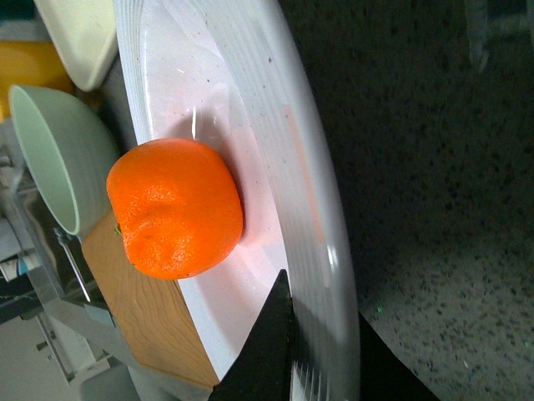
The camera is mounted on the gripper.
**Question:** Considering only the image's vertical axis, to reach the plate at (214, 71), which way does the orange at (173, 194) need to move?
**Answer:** up

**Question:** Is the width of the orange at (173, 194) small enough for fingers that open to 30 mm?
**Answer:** nope

